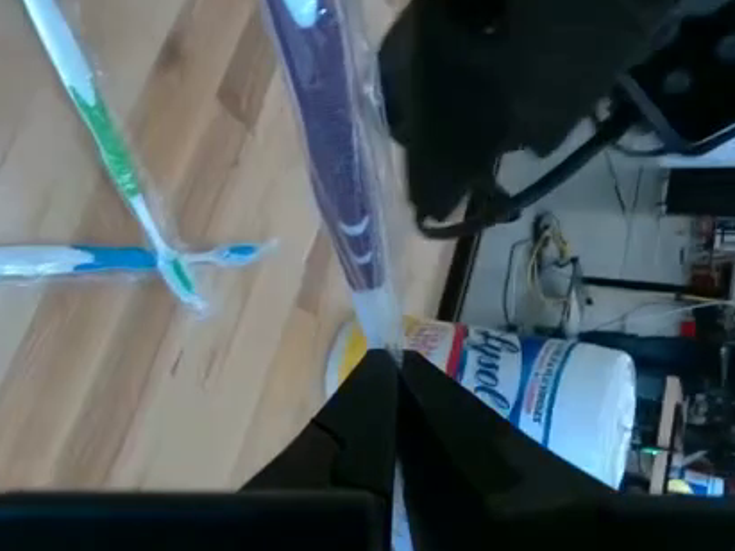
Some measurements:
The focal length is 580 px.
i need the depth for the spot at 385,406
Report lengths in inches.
3.2in from the camera.

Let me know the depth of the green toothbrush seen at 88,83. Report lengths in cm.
The camera is 27.3cm from the green toothbrush seen at 88,83.

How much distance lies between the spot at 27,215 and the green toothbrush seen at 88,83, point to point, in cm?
approx 7.0cm

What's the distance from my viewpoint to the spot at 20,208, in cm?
25.9cm, roughly.

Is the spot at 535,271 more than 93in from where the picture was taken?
yes

